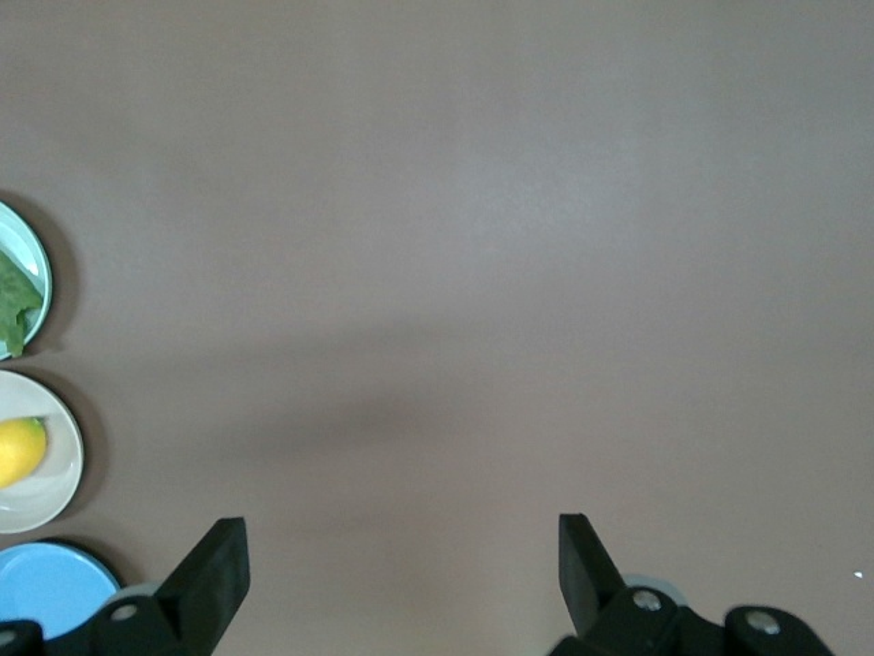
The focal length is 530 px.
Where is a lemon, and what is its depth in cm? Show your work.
Position in the image: (18, 448)
Opposite edges: (23, 418), (23, 477)
Apparent span = 477 - 418 = 59 px
True span ≈ 6.6 cm
Depth = focal length × true span / apparent span = 530 × 6.6 / 59 = 59.3 cm
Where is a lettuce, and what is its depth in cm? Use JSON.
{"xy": [14, 306], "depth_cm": 58.5}
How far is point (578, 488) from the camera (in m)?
0.62
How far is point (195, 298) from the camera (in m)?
0.61
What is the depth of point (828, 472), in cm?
61.0
